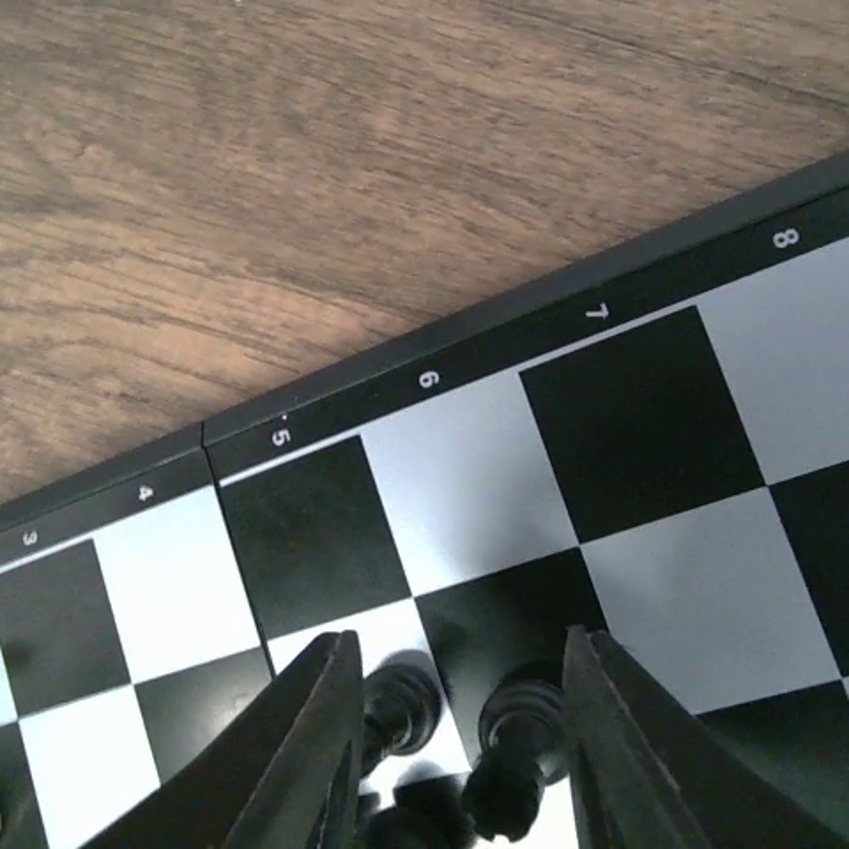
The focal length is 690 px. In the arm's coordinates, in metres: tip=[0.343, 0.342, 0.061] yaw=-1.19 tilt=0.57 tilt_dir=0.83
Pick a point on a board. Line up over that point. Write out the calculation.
Board: pixel (724, 443)
Spot straight below the gripper: (502, 631)
Error right in the picture ≈ 0.038 m
Error up in the picture ≈ 0.032 m
Picture right, in the arm's axes = (cos(yaw), sin(yaw)) = (cos(-1.19), sin(-1.19)) = (0.372, -0.928)
Picture up, in the arm's axes = (-sin(yaw), cos(yaw)) = (0.928, 0.372)
Move = error right × picture right + error up × picture up = 0.038 × (0.372, -0.928) + 0.032 × (0.928, 0.372) = (0.044, -0.023) m
Goal = tip + move = (0.343, 0.342) + (0.044, -0.023) = (0.387, 0.319) m
Distance to move = √(0.044² + (-0.023)²) = 0.050 m
Lined up already (within 0.02 m)? 0.050 ≥ 0.02, so no
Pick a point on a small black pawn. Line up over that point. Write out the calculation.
Small black pawn: pixel (402, 694)
Spot straight below the gripper: (502, 631)
Error right in the picture ≈ -0.016 m
Error up in the picture ≈ -0.011 m
Picture right, in the arm's axes = (cos(yaw), sin(yaw)) = (cos(-1.19), sin(-1.19)) = (0.372, -0.928)
Picture up, in the arm's axes = (-sin(yaw), cos(yaw)) = (0.928, 0.372)
Move = error right × picture right + error up × picture up = -0.016 × (0.372, -0.928) + (-0.011) × (0.928, 0.372) = (-0.016, 0.011) m
Goal = tip + move = (0.343, 0.342) + (-0.016, 0.011) = (0.327, 0.353) m
Distance to move = √((-0.016)² + 0.011²) = 0.019 m
Lined up already (within 0.02 m)? 0.019 < 0.02, so yes
